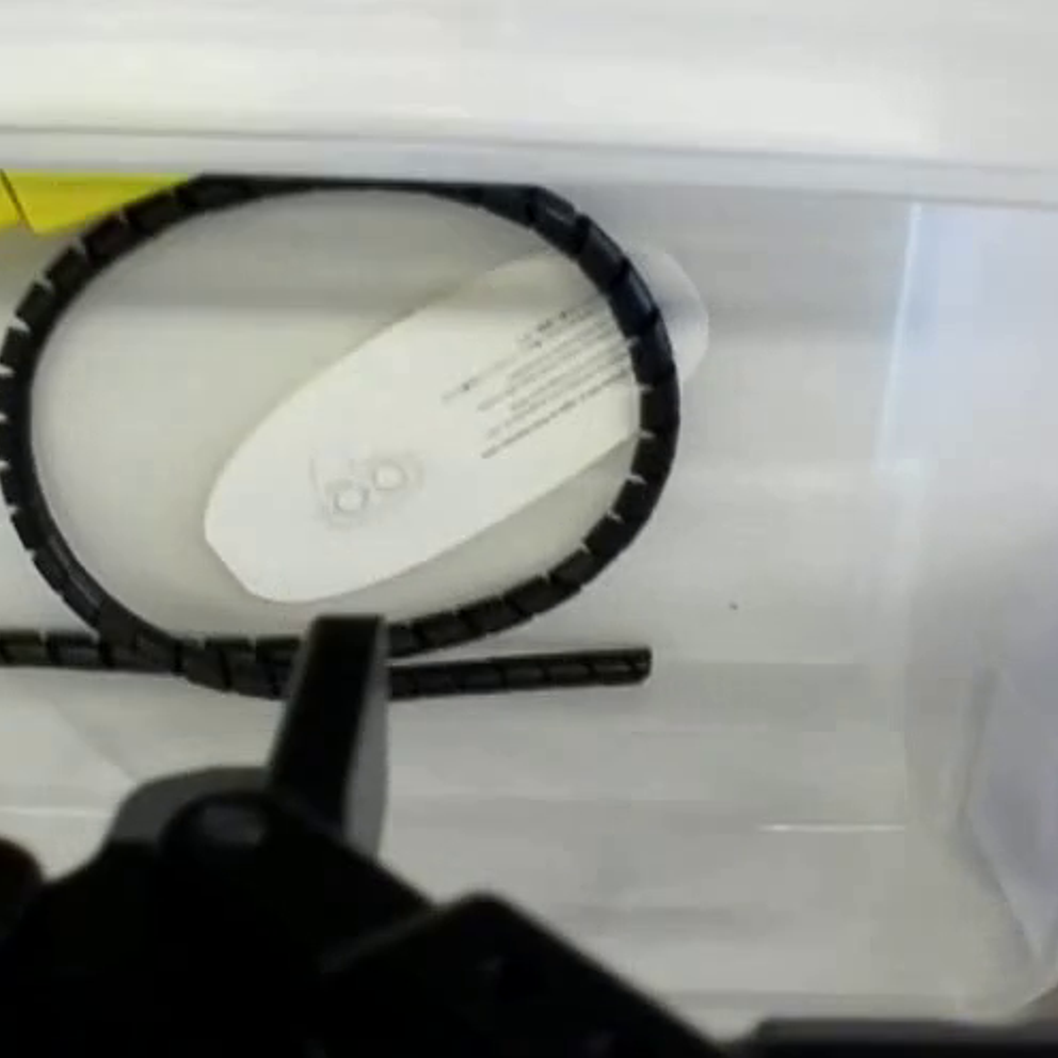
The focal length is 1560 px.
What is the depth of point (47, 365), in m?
0.412
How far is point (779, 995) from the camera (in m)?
0.511
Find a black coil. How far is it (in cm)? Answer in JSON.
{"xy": [244, 666], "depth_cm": 43.8}
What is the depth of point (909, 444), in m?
0.420
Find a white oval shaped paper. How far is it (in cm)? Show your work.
Pixel: (470, 406)
Edges: (221, 558), (615, 322)
Size in pixels = sqrt((615 - 221)^2 + (558 - 322)^2) = 459 px
Real size ≈ 12.6 cm
Depth = focal length * real size / size in pixels = 1560 * 12.6 / 459 = 42.8 cm
